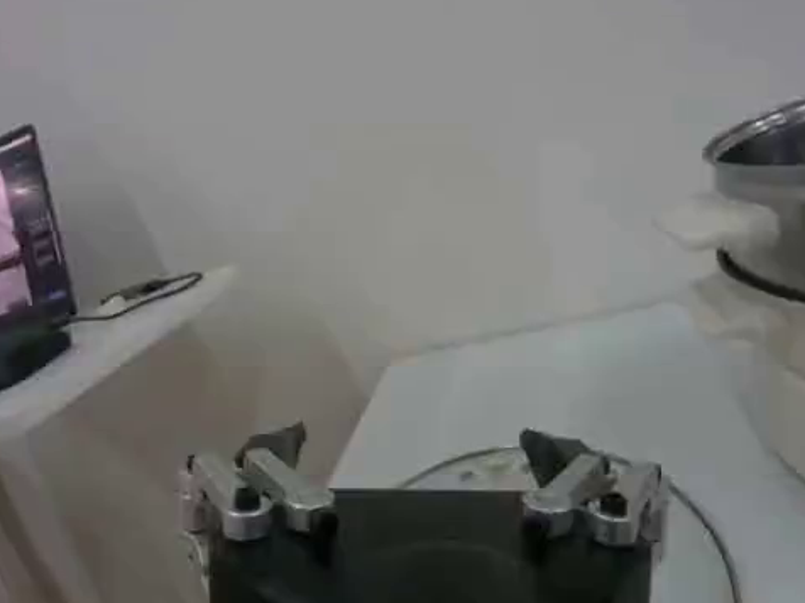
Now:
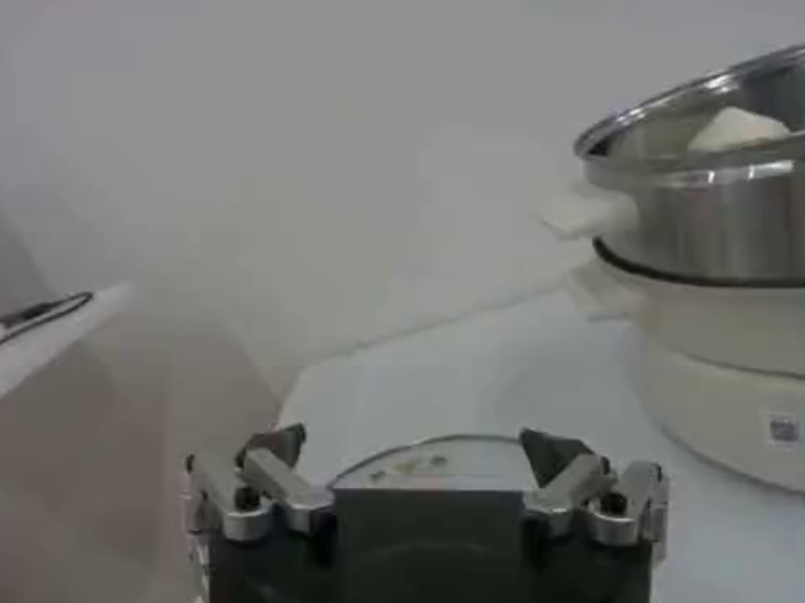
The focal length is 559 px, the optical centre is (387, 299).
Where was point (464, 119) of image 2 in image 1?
[576, 120]
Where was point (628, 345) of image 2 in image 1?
[743, 368]
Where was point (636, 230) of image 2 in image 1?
[774, 245]
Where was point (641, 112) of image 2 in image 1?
[783, 117]
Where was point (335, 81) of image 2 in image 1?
[446, 80]
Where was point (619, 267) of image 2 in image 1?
[748, 284]
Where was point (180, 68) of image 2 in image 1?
[296, 64]
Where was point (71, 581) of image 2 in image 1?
[162, 541]
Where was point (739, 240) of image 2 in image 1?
out of view
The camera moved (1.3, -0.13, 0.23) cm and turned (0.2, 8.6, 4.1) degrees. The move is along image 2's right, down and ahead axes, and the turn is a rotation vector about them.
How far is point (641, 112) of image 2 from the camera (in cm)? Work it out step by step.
In image 1: (783, 117)
Lens distortion: small
Corrected for the turn = (783, 117) rotated by (-0.2, -8.6, -4.1) degrees = (656, 112)
Disparity in x = 656 - 641 = 15 px
Pixels from centre = 656 - 387 = 269 px
Depth = (focal length × move right - pixels from centre × move ahead) / disparity = (559 × 1.3 - 269 × 0.23) / 15 = (726.7 - 61.87) / 15 = 664.83 / 15 = 44.3 cm
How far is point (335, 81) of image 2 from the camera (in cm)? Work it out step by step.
In image 1: (446, 80)
Lens distortion: small
Corrected for the turn = (446, 80) rotated by (-0.2, -8.6, -4.1) degrees = (346, 82)
Disparity in x = 346 - 335 = 11 px
Pixels from centre = 346 - 387 = -41 px
Depth = (focal length × move right - pixels from centre × move ahead) / disparity = (559 × 1.3 - (-41) × 0.23) / 11 = (726.7 - (-9.43)) / 11 = 736.13 / 11 = 66.9 cm
